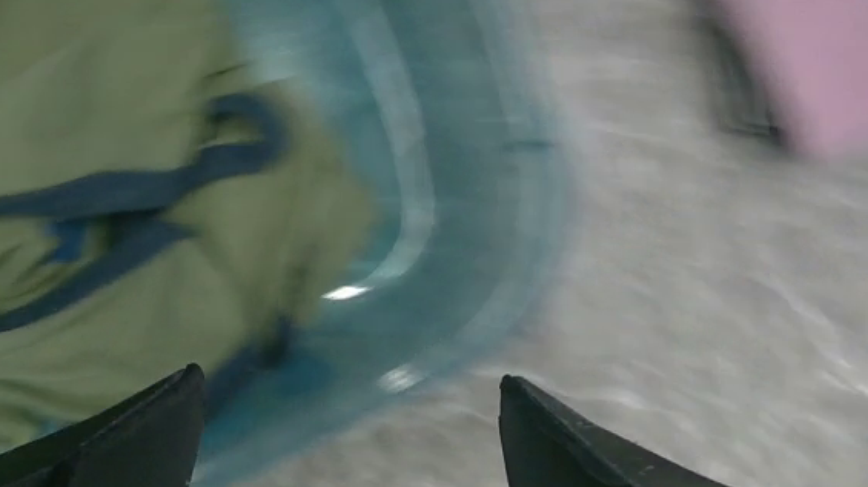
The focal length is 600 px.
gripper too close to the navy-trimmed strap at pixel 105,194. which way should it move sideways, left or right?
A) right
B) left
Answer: A)
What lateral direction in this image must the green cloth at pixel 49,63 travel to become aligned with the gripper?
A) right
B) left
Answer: A)
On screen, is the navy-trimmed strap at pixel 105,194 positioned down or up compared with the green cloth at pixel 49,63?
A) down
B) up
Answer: A)
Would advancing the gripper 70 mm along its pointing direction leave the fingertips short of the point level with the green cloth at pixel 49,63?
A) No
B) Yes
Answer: B)
